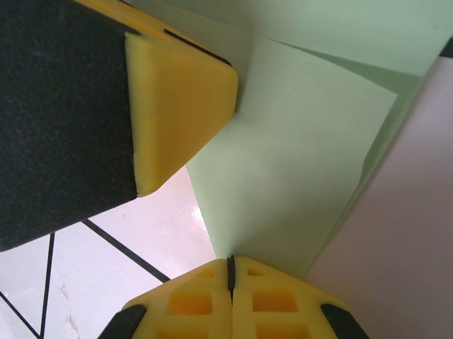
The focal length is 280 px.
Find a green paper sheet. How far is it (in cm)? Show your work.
Position in the image: (276, 179)
Edges: (206, 225), (270, 40)
Apparent size = sqrt((270 - 206)^2 + (225 - 40)^2) = 196 px
True size ≈ 6.2 cm
Distance from the camera = focal length * true size / apparent size = 280 * 6.2 / 196 = 8.9 cm
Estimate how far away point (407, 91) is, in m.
0.07
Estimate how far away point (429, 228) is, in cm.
6.6
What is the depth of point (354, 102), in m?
0.07
